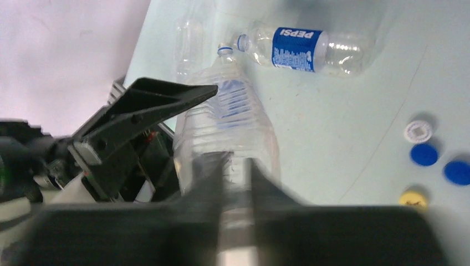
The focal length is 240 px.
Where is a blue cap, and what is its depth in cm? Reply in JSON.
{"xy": [457, 167], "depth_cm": 29.2}
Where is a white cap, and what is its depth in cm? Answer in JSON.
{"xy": [418, 130], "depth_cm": 31.1}
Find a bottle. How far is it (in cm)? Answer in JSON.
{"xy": [307, 50], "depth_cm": 35.3}
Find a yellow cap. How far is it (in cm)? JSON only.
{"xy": [413, 199], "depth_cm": 31.3}
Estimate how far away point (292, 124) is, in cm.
42.3
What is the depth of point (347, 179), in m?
0.370
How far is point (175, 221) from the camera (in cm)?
4.3
